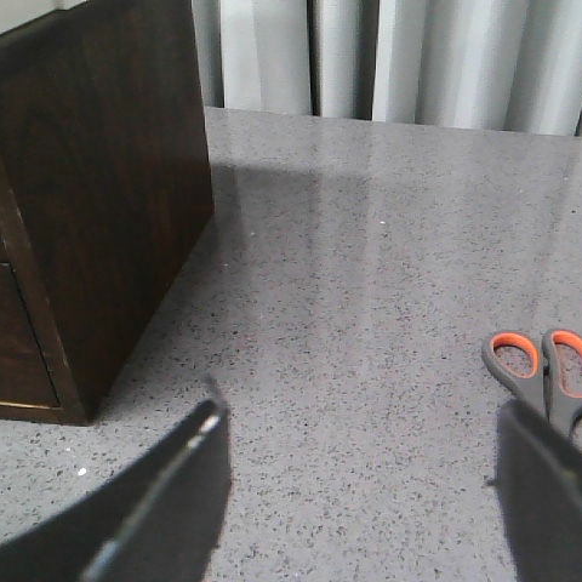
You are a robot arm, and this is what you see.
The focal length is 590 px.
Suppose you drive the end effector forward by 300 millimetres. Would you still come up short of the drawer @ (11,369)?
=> no
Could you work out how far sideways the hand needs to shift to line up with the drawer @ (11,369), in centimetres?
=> Roughly 19.0 centimetres left for the drawer @ (11,369).
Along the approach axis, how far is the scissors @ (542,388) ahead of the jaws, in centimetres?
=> 22.7 centimetres.
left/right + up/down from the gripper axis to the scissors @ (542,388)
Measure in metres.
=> Go 0.111 metres right and 0.126 metres down.
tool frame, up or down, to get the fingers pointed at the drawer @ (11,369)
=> You'd move down.
